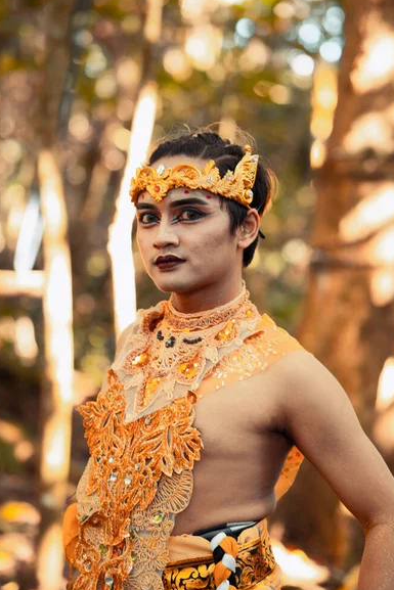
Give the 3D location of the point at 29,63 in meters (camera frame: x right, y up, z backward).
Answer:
(-1.22, 1.68, -4.97)

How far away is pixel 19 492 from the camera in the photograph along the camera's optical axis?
19.1ft

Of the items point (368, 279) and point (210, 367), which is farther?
point (368, 279)

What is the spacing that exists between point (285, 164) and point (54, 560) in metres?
7.08

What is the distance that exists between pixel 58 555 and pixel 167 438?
166cm

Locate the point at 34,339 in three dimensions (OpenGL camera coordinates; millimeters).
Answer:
(-2087, -578, -8775)

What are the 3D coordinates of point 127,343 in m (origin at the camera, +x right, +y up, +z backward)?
(-0.22, -0.15, -2.19)

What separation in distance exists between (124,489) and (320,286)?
2021 millimetres

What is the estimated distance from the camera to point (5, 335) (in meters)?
8.83

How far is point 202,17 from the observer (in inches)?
284

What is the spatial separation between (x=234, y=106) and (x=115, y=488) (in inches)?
229

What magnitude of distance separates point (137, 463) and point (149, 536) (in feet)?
0.61

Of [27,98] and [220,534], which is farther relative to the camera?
[27,98]

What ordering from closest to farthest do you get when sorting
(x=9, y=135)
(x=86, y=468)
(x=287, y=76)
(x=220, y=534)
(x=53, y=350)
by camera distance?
(x=220, y=534) < (x=86, y=468) < (x=53, y=350) < (x=287, y=76) < (x=9, y=135)

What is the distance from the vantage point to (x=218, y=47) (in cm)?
765

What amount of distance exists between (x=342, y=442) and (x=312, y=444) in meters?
0.07

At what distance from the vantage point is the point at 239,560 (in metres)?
1.75

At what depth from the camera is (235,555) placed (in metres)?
1.70

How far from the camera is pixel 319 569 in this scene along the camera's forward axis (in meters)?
3.40

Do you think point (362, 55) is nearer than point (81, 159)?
Yes

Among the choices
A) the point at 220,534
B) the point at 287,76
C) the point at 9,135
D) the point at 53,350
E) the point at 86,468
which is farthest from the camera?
the point at 9,135

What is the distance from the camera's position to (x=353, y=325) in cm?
349

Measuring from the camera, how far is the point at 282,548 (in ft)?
12.0
